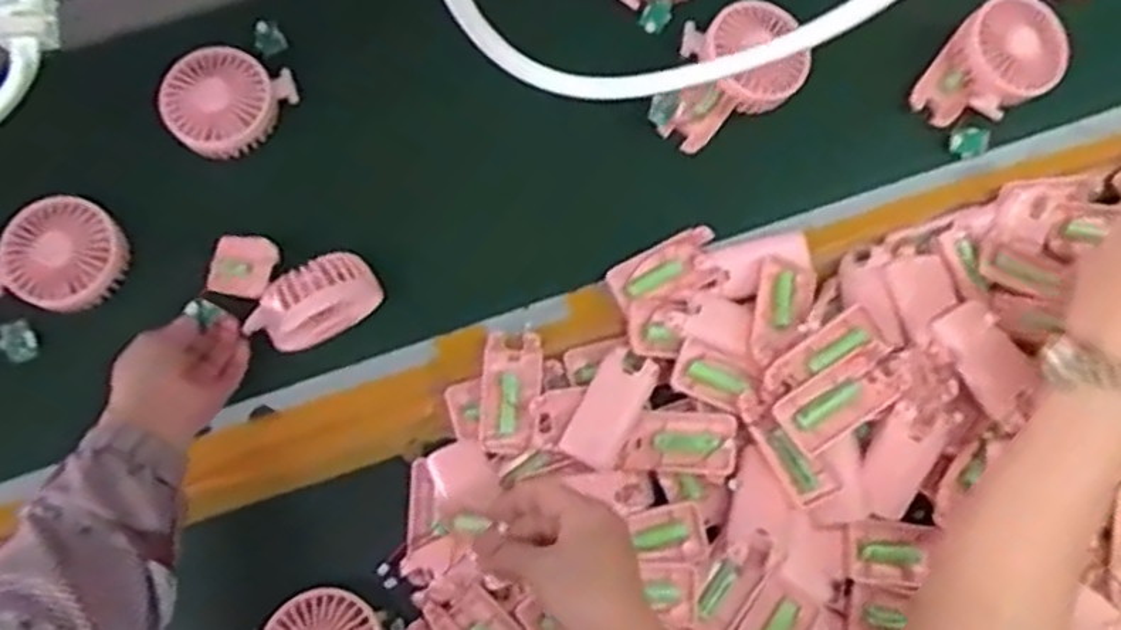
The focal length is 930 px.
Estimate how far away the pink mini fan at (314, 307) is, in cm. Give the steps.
Edges: (246, 333), (371, 267)
Actual size: about 10.7 cm
Size in the image = sqrt((371 - 246)^2 + (333 - 267)^2) = 141 px
Distance from the camera = focal length * actual size / size in the image = 930 * 10.7 / 141 = 70.6 cm
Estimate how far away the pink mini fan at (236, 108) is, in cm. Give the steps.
Edges: (156, 100), (299, 100)
Actual size: about 11.8 cm
Size in the image = 299 - 156 = 143 px
Distance from the camera = focal length * actual size / size in the image = 930 * 11.8 / 143 = 76.7 cm
